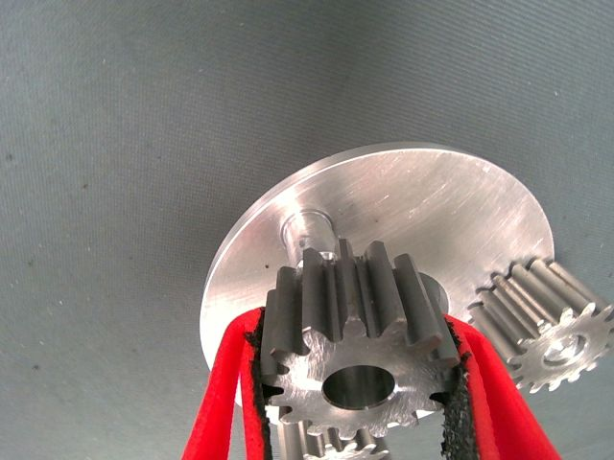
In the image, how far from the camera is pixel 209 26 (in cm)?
9.1

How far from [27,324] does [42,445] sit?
0.214ft

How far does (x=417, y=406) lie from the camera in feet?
0.275

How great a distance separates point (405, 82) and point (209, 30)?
54mm

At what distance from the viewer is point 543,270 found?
13.8 centimetres

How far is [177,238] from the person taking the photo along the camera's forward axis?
117 millimetres

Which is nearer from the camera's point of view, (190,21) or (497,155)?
(190,21)

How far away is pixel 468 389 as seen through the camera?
7.2 centimetres

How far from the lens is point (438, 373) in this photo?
0.077m

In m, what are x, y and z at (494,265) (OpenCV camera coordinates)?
(0.069, 0.012, 0.141)

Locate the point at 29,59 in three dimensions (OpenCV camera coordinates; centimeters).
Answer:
(-6.7, -4.1, 8.8)

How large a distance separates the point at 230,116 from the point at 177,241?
4.3 centimetres

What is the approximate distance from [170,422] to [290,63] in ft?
0.492

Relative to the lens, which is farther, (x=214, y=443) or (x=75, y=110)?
(x=75, y=110)

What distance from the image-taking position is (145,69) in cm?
9.3

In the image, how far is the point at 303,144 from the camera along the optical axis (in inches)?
4.31

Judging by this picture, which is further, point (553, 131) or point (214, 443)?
point (553, 131)

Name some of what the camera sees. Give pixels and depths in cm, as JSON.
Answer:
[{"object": "bare carrier pin", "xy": [305, 231], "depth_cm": 11.0}, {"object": "disc", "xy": [404, 206], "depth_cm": 12.1}]
